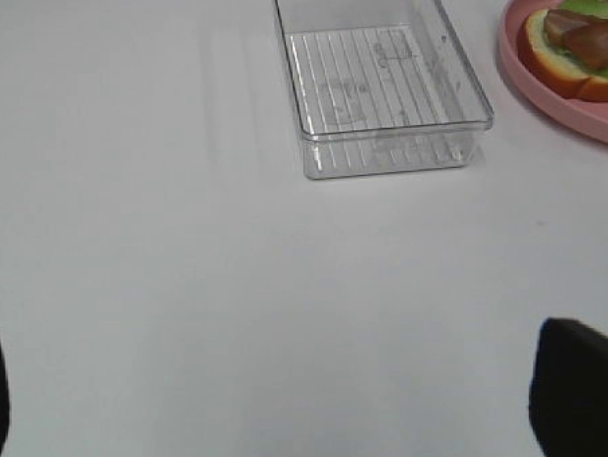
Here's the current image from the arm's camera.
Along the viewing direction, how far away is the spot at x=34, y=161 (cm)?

47.6 cm.

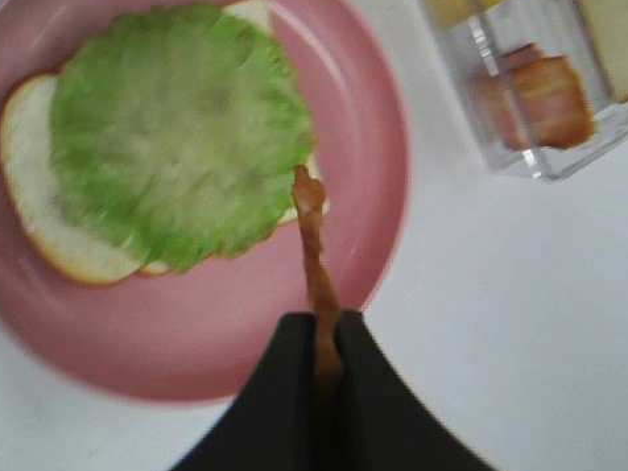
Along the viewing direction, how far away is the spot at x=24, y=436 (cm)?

29.5 cm.

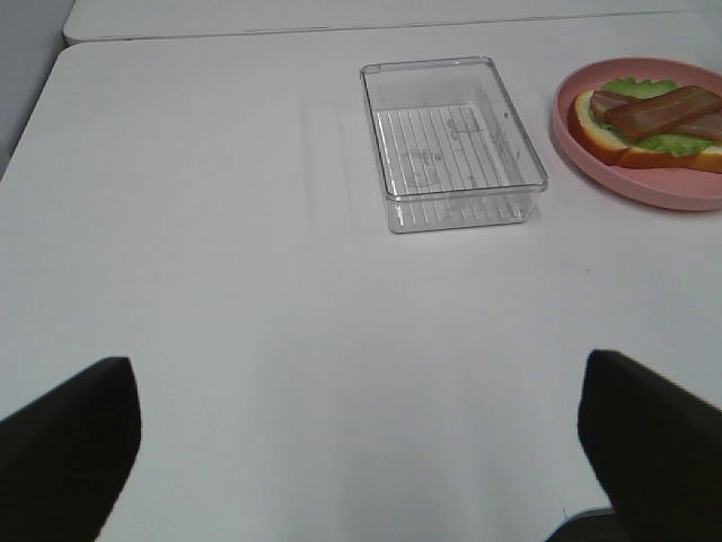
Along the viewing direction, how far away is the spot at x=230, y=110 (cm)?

58.8 cm.

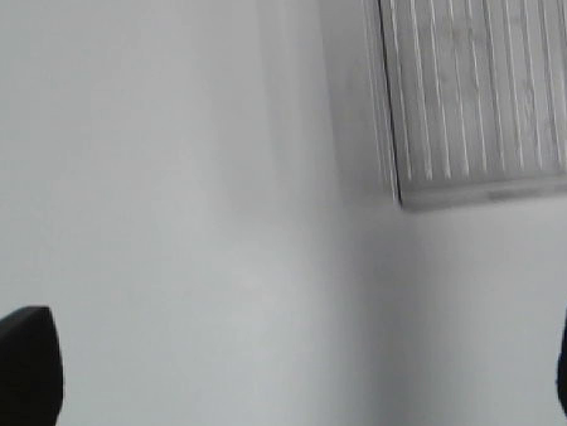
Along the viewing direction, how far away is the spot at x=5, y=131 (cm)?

37.8 cm.

